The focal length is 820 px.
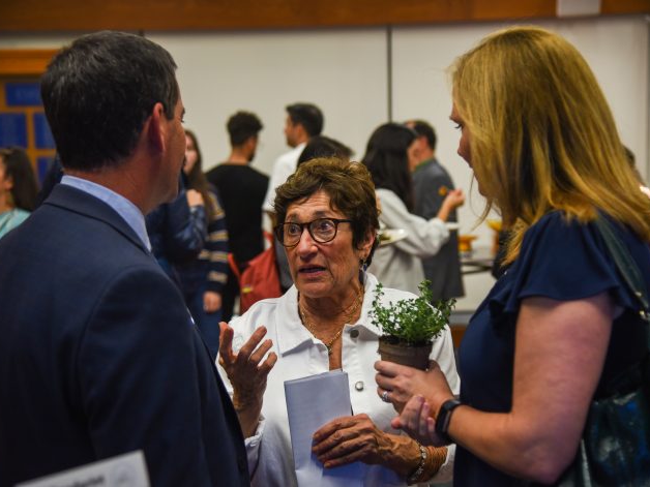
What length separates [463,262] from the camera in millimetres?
6354

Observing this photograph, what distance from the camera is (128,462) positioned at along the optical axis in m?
0.92

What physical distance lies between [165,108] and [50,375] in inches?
17.6

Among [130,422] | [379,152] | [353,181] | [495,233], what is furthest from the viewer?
[495,233]

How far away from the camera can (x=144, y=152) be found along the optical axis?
4.19 ft

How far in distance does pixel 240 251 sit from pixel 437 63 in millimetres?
3146

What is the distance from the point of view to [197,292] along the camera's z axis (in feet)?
14.4

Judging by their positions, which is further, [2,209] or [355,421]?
[2,209]

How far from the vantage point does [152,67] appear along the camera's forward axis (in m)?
1.26

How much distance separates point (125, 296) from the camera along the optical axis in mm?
1118

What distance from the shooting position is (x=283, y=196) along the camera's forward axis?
2.21 metres

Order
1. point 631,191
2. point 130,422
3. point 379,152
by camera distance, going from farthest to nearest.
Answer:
point 379,152
point 631,191
point 130,422

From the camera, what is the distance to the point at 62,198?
1.24 meters

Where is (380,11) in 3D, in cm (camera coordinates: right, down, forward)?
(52, -216, 765)

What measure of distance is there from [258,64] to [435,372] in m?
6.70

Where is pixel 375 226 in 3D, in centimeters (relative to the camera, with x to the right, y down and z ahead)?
(14, -5, 226)

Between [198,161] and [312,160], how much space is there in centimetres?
242

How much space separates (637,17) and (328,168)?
21.5ft

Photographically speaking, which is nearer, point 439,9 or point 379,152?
point 379,152

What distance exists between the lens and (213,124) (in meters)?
7.95

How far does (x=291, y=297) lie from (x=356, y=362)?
0.25 meters

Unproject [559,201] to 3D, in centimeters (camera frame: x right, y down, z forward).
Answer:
(37, -7, 129)

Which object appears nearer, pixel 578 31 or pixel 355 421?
pixel 355 421
